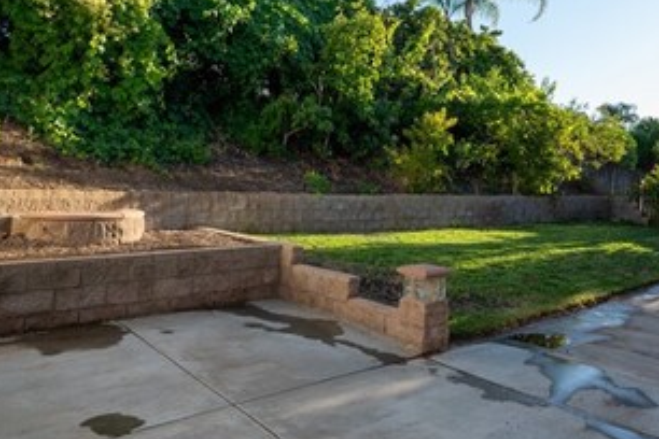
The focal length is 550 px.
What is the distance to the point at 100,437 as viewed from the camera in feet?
12.4

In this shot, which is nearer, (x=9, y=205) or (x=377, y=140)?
(x=9, y=205)

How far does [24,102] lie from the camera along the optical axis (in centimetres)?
1088

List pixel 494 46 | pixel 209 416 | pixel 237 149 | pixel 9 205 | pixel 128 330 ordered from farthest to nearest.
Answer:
pixel 494 46, pixel 237 149, pixel 9 205, pixel 128 330, pixel 209 416

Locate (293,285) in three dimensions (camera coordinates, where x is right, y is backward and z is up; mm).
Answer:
(-385, -7322, -767)

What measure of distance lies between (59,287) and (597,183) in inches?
833

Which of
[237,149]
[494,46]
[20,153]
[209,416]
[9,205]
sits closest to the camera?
[209,416]

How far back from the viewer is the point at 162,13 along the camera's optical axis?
41.6ft

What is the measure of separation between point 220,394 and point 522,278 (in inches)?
220

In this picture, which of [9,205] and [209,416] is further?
[9,205]

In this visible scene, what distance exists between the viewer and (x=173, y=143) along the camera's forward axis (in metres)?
12.6

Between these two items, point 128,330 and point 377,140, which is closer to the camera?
point 128,330

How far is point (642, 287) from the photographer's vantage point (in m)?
8.35

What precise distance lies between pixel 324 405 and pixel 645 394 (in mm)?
2535

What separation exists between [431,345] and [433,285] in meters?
0.56

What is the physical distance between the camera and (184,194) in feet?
35.7

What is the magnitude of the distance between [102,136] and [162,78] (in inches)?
69.8

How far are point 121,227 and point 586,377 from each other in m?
6.38

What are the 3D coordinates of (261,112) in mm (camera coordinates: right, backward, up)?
(-1669, -14455, 2873)

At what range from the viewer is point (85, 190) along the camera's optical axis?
9.75 metres

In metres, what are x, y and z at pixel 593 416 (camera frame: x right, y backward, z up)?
(1.91, -3.96, -1.38)

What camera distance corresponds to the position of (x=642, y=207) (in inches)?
760

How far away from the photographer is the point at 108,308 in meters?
6.41
